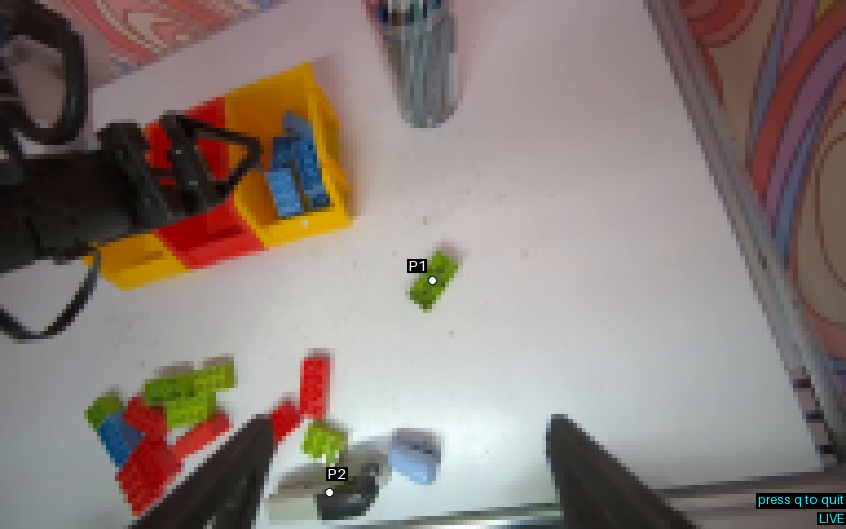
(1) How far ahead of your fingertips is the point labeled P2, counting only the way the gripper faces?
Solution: 12.0 cm
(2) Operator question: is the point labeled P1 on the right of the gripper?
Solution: yes
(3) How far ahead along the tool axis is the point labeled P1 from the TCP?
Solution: 24.8 cm
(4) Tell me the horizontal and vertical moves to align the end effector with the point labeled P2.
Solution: 8.1 cm left; 26.2 cm down
